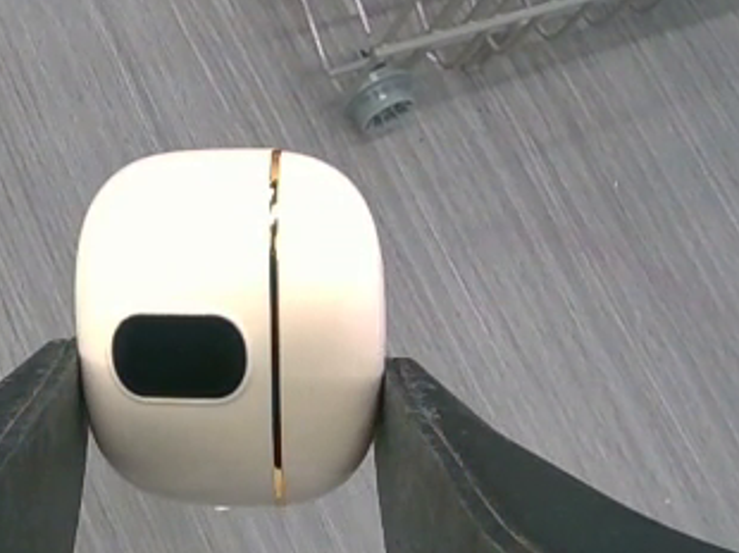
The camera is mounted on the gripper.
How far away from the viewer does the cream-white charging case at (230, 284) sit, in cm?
About 13 cm from the camera.

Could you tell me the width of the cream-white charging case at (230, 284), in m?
I'd say 0.04 m.

